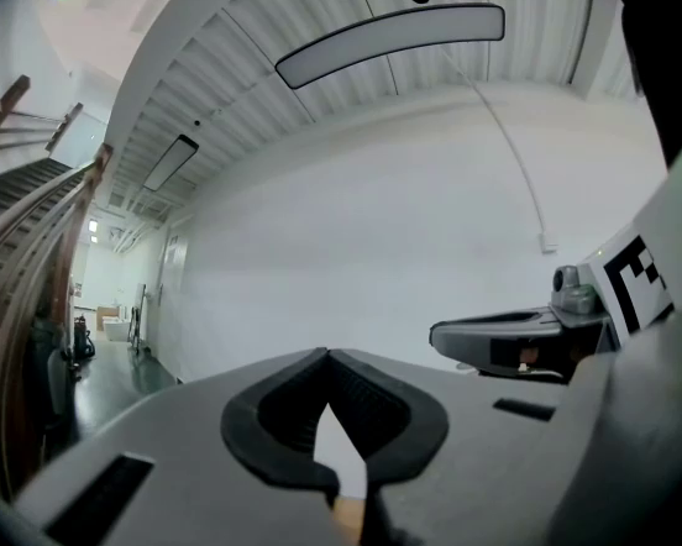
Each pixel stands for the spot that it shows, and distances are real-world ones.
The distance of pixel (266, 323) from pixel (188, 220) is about 2.18m.
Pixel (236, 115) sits 1.21m from the camera.
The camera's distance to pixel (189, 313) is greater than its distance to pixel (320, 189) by 0.46m.
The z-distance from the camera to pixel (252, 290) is 1.32m.
